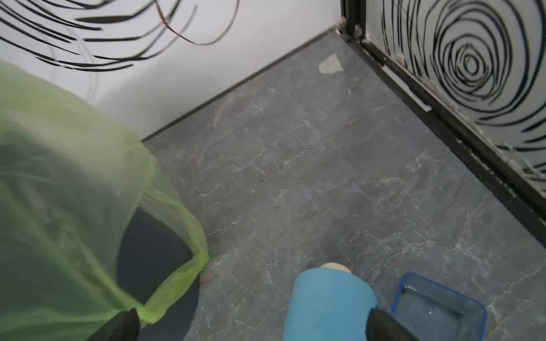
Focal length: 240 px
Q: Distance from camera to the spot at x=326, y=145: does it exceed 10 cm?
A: Yes.
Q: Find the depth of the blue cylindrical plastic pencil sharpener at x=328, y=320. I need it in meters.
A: About 0.138 m.
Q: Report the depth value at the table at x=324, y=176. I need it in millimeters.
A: Its depth is about 285 mm.
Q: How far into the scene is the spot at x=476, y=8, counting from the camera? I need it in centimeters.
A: Roughly 24.5 cm from the viewpoint.
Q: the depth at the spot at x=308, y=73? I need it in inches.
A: The depth is 14.9 in.
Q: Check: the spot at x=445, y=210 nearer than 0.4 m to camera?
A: Yes.
